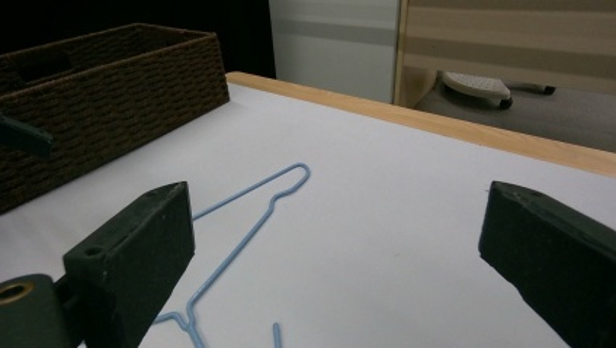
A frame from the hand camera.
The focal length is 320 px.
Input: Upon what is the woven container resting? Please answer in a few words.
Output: On the table
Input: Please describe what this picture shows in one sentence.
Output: The picture shows a thin wire hanger and a dark brown woven basket on a white tabletop with a wooden edge, viewed between two dark gripper fingers.
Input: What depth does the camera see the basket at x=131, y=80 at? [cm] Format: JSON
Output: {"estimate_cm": 43.4}
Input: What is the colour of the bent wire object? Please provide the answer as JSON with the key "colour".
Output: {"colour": "blue"}
